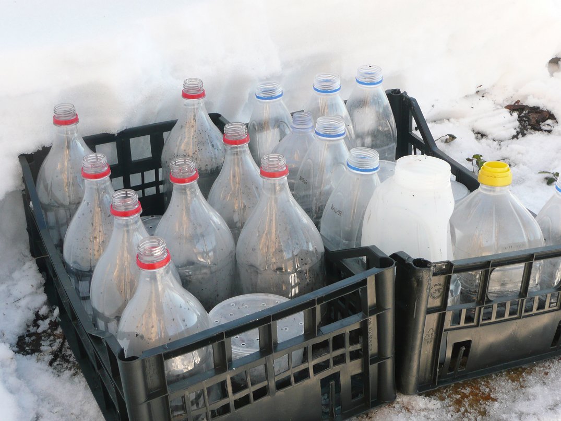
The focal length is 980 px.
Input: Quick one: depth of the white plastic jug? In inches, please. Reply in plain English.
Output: The photo places the white plastic jug at a depth of 42.2 in.
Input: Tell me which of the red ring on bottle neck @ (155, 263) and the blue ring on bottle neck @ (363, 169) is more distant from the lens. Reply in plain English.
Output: Given the red ring on bottle neck @ (155, 263) and the blue ring on bottle neck @ (363, 169), the farther one from the lens is the blue ring on bottle neck.
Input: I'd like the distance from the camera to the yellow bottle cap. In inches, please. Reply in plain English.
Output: From the viewpoint of this photo, the yellow bottle cap is 43.6 in away.
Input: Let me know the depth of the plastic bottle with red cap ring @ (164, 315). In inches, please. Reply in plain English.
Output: Relative to the camera, the plastic bottle with red cap ring @ (164, 315) sits at a depth of 38.9 in.
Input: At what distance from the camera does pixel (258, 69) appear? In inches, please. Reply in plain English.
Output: From the lens, pixel (258, 69) is about 58.3 in away.
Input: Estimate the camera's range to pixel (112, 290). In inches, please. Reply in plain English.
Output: In this image, the depth of pixel (112, 290) is roughly 41.7 in.
